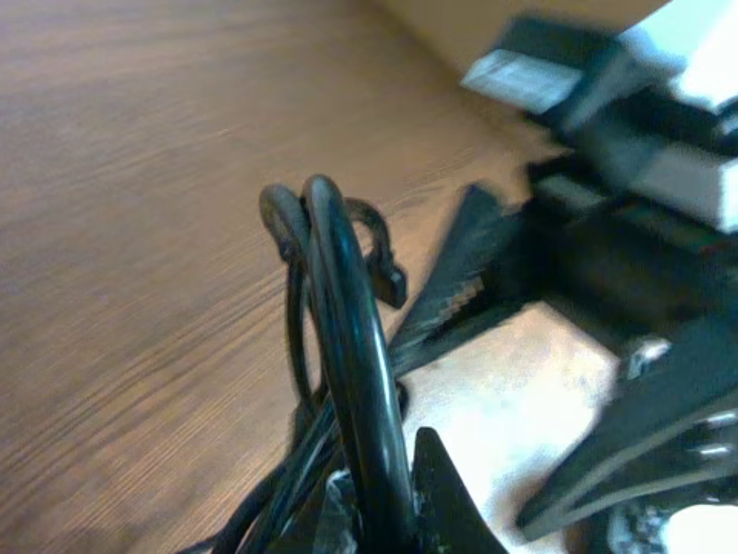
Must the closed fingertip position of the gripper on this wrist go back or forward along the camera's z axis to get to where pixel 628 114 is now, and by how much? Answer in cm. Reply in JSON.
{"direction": "forward", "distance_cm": 1.9}

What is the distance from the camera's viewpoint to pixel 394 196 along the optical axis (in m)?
0.577

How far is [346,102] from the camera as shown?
2.125ft

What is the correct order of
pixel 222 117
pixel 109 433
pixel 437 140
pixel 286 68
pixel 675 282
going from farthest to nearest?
pixel 437 140 > pixel 286 68 > pixel 222 117 > pixel 109 433 > pixel 675 282

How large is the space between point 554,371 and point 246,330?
33.4 cm

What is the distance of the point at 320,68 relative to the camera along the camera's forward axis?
0.665 meters

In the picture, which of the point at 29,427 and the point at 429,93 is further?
the point at 429,93

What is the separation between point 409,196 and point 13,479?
1.466ft

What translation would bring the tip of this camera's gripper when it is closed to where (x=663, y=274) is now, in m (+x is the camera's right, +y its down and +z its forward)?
(0.080, -0.035, 0.044)

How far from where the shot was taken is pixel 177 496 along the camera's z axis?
29.5 centimetres

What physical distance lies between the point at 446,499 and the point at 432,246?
498 millimetres

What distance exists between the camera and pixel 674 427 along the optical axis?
0.399 ft

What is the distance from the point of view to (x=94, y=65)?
46.8 centimetres

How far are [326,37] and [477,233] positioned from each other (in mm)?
648

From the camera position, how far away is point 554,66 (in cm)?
11.6

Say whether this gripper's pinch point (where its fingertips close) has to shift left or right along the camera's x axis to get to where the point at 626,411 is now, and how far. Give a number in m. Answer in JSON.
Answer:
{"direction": "right", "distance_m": 0.063}

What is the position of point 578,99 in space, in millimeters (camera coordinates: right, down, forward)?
(48, -40, 110)

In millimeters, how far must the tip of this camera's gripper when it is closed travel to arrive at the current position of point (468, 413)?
362

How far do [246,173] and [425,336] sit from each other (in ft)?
1.125

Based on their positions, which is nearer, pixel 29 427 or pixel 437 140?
pixel 29 427

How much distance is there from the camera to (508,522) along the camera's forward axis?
39.0 cm

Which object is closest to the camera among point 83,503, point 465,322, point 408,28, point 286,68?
point 465,322

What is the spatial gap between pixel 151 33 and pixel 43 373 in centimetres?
39.0

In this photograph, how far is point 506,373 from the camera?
1.612 ft

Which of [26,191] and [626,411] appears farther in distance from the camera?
[26,191]

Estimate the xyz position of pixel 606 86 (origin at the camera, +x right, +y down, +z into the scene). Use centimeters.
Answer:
(5.3, -4.3, 10.8)

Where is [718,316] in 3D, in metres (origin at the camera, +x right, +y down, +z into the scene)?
(0.093, 0.010, 0.125)
